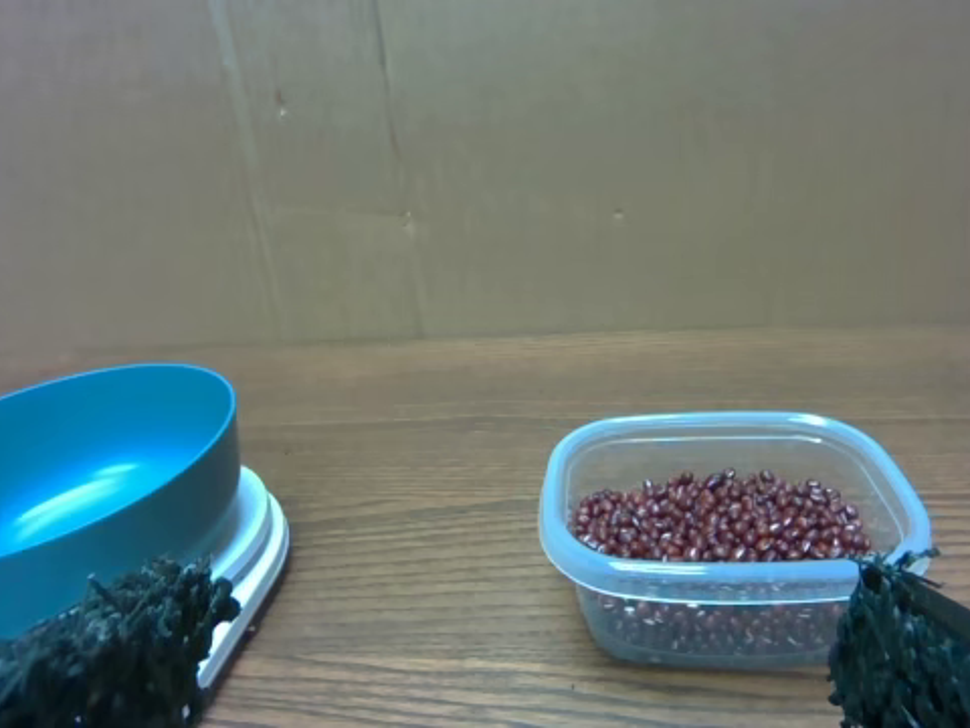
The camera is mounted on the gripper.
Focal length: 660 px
(1) What direction, left or right, puts the gripper in line with the bowl at <67, 486>? Reply in plain English.
Solution: My answer: left.
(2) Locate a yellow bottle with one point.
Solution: I don't see the yellow bottle anywhere in the frame.
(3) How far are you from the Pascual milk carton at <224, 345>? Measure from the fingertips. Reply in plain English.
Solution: The camera can't see the Pascual milk carton from here.
